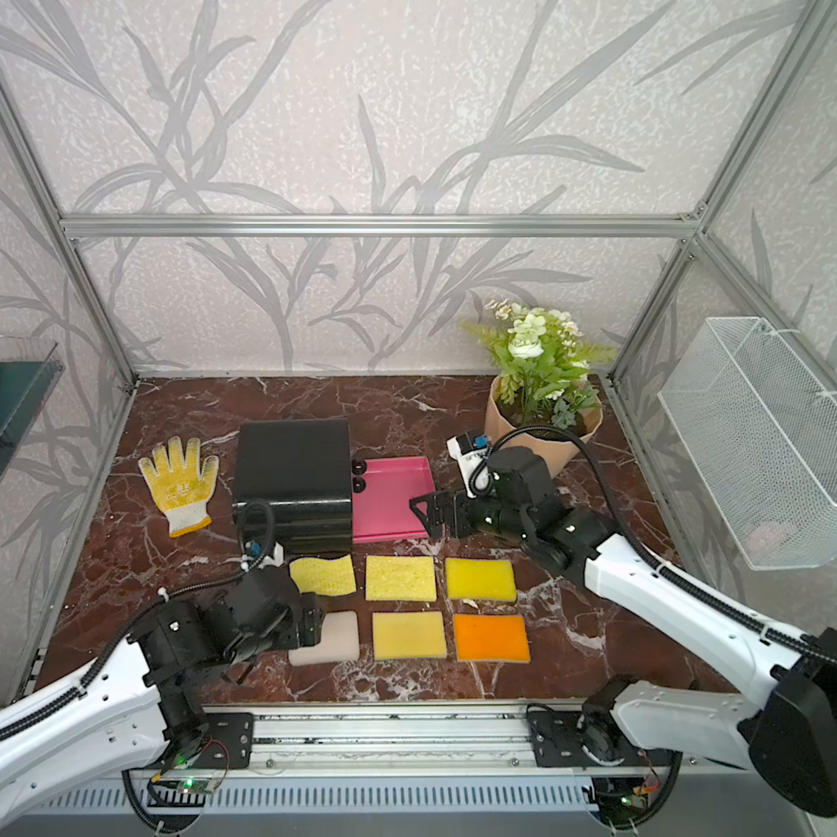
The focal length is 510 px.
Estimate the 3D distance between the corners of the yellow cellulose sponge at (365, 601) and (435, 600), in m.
0.120
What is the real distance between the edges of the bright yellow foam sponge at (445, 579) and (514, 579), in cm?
12.1
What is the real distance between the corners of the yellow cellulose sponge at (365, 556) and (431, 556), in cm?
11.9
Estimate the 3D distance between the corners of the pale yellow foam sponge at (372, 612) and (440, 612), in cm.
11.3
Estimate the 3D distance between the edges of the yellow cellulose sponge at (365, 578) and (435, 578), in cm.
12.3
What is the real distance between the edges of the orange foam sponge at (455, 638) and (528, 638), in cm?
11.8
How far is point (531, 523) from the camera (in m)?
0.613
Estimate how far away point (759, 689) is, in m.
0.430
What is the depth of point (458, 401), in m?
1.187
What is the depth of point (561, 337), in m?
0.870
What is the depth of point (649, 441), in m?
1.160
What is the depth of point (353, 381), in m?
1.226
